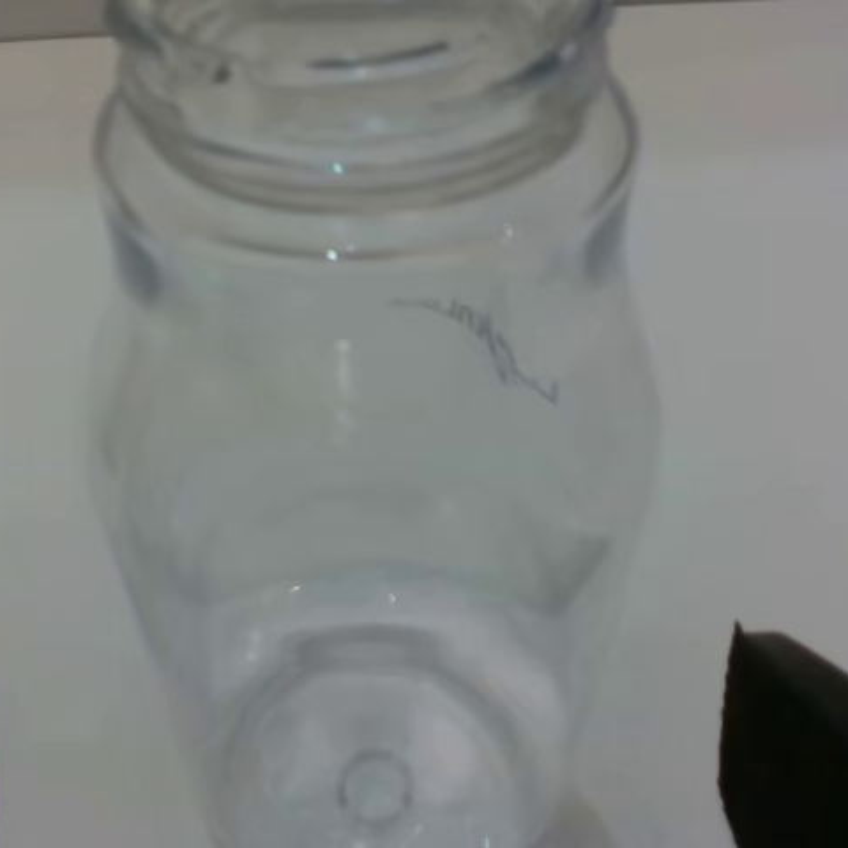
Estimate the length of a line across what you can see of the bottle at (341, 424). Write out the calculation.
Real size ≈ 13.4 cm
Endpoints: (96, 424), (658, 424)
Size in pixels = 658 - 96 = 562 px
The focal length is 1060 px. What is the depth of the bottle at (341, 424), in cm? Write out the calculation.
Depth = focal length · real size / size in pixels = 1060 · 13.4 / 562 = 25.3 cm
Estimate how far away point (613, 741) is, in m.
0.197
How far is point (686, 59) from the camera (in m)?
0.357
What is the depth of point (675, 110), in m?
0.338
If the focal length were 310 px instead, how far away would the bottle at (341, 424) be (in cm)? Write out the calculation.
Depth = focal length · real size / size in pixels = 310 · 13.4 / 562 = 7.4 cm
